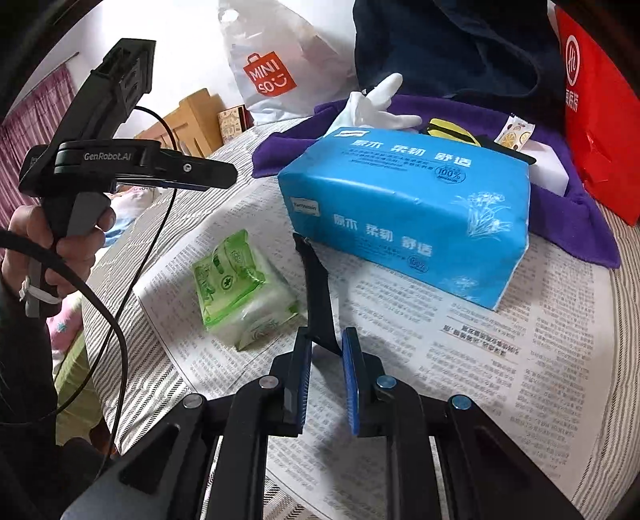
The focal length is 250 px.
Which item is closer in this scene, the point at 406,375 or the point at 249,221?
the point at 406,375

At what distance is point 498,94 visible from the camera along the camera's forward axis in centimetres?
19.1

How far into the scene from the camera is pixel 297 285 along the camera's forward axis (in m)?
0.163

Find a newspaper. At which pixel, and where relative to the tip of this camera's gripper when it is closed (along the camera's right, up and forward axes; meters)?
(459, 360), offset (0.068, -0.009, -0.022)

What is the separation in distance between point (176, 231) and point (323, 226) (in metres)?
0.197

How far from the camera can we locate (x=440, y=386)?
102mm

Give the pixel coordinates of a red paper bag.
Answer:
[599, 116]

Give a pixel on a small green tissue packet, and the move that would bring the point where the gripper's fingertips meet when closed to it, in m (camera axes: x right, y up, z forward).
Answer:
(240, 292), offset (-0.049, 0.025, 0.004)

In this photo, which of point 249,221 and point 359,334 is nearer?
point 359,334

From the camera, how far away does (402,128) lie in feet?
0.786

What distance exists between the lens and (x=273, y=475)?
3.46 inches

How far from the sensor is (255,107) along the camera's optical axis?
44.1 cm

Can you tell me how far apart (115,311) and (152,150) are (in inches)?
7.95

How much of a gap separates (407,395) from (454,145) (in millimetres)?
146

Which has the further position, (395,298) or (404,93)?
(404,93)

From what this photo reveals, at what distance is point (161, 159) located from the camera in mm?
98

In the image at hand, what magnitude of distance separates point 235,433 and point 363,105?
284 mm

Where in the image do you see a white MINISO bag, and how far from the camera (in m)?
(272,68), 0.318 m

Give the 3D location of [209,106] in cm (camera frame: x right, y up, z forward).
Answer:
(-44.4, 63.5, 70.5)

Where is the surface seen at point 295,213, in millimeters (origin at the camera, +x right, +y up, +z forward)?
(-21, 42, 172)

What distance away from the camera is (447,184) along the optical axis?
105 mm

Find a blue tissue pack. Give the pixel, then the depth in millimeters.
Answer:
(403, 212), 115 millimeters

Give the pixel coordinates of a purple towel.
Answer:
(579, 224)
